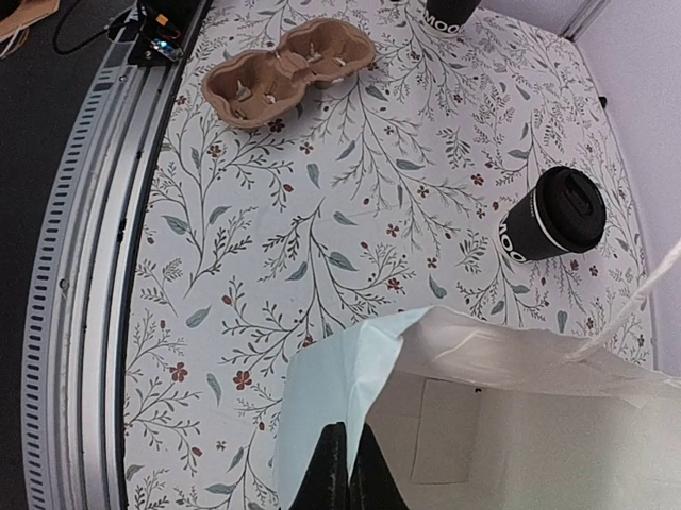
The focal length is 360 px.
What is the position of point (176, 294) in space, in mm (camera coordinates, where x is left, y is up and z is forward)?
(163, -42, 330)

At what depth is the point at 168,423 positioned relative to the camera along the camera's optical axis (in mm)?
294

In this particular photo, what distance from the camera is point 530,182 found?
434 millimetres

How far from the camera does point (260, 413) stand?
0.313 meters

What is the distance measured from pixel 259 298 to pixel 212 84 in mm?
239

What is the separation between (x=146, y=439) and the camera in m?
0.286

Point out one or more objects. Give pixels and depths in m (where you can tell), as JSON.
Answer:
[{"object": "takeout coffee", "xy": [553, 216], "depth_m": 0.291}, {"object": "brown cup carrier", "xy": [287, 72], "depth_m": 0.371}, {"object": "pale-blue paper bag", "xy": [330, 404]}]

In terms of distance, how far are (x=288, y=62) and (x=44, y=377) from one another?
0.444 metres

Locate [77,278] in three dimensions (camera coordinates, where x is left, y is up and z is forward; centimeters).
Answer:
(28.1, -2.8, 31.3)

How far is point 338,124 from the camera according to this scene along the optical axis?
410mm

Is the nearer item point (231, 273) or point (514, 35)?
point (231, 273)

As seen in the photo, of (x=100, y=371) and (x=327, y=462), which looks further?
(x=100, y=371)

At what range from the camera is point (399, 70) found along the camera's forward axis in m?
0.451

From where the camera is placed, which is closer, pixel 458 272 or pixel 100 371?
pixel 100 371

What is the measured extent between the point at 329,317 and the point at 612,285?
402mm

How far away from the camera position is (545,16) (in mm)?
585

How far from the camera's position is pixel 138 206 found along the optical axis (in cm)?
34.7

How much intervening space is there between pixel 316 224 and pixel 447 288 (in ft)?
0.504
